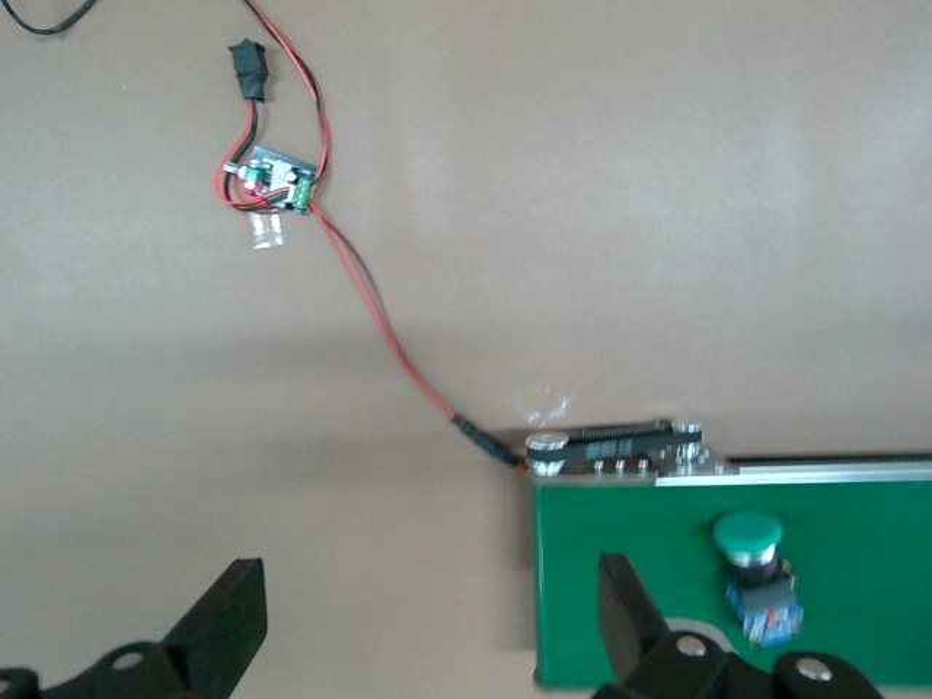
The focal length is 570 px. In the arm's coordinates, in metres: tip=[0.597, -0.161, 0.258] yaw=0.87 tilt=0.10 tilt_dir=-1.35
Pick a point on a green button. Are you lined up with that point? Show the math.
Green button: at (746, 530)
Spot straight below the gripper: (478, 379)
Gap right in the picture ≈ 0.173 m
Gap up in the picture ≈ -0.083 m
Picture right, in the arm's axes = (cos(yaw), sin(yaw)) = (cos(0.87), sin(0.87)) = (0.645, 0.764)
Picture up, in the arm's axes = (-sin(yaw), cos(yaw)) = (-0.764, 0.645)
Move = gap right · picture right + gap up · picture up = 0.173 · (0.645, 0.764) + (-0.083) · (-0.764, 0.645) = (0.175, 0.079) m
Target = tip + move = (0.597, -0.161) + (0.175, 0.079) = (0.772, -0.082) m
Length of the move = √(0.175² + 0.079²) = 0.192 m
Lined up (within 0.02 m)? 0.192 ≥ 0.02, so no
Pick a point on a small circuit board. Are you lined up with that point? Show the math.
Small circuit board: at (270, 174)
Spot straight below the gripper: (478, 379)
Gap right in the picture ≈ -0.147 m
Gap up in the picture ≈ 0.153 m
Picture right, in the arm's axes = (cos(yaw), sin(yaw)) = (cos(0.87), sin(0.87)) = (0.645, 0.764)
Picture up, in the arm's axes = (-sin(yaw), cos(yaw)) = (-0.764, 0.645)
Move = gap right · picture right + gap up · picture up = -0.147 · (0.645, 0.764) + 0.153 · (-0.764, 0.645) = (-0.212, -0.014) m
Target = tip + move = (0.597, -0.161) + (-0.212, -0.014) = (0.385, -0.175) m
Length of the move = √((-0.212)² + (-0.014)²) = 0.212 m
Lined up (within 0.02 m)? 0.212 ≥ 0.02, so no
